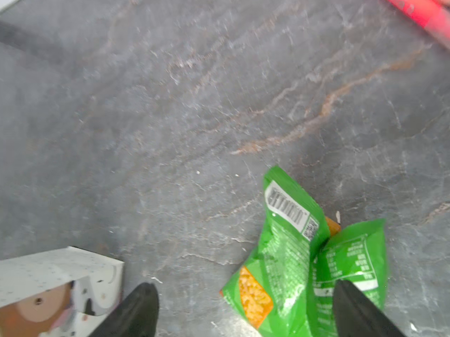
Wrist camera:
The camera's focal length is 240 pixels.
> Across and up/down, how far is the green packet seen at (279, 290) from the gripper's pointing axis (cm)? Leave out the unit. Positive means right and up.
[+2.0, -4.5]
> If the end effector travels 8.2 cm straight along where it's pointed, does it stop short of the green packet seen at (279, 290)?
Nope.
